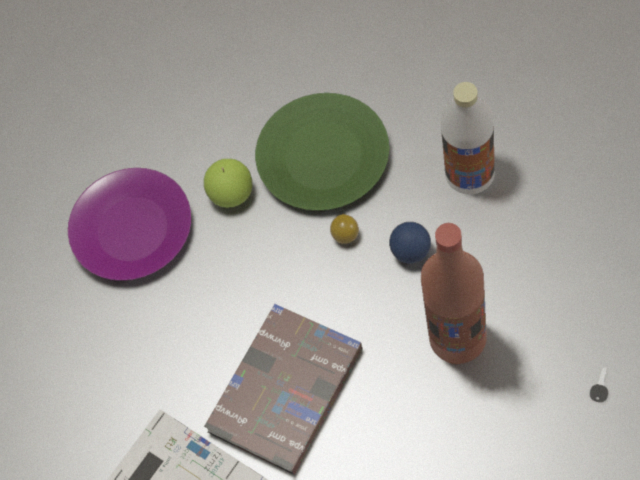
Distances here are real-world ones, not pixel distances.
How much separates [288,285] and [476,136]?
329mm

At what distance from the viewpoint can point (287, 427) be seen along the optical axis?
178.1cm

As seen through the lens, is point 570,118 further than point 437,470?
Yes

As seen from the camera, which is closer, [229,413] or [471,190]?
[229,413]

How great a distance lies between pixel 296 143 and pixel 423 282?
16.15 inches

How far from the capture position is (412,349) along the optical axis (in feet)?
6.014

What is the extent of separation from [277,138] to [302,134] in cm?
3.7

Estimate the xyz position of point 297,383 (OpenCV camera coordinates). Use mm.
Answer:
(-29, 186, 1807)

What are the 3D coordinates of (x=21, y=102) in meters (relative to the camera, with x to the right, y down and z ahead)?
(-0.447, -0.206, 2.087)

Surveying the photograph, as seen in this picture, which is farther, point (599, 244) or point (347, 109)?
point (347, 109)

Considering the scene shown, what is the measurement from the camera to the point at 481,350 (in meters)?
1.814

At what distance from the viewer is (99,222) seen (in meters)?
1.973

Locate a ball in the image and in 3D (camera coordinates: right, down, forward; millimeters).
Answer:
[344,229], at (33, -14, 1882)

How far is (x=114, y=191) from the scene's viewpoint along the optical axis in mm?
1985

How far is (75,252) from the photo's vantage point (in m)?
1.935

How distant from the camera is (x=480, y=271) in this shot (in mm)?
1657

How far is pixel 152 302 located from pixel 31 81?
429mm

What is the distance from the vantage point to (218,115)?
2.033 meters
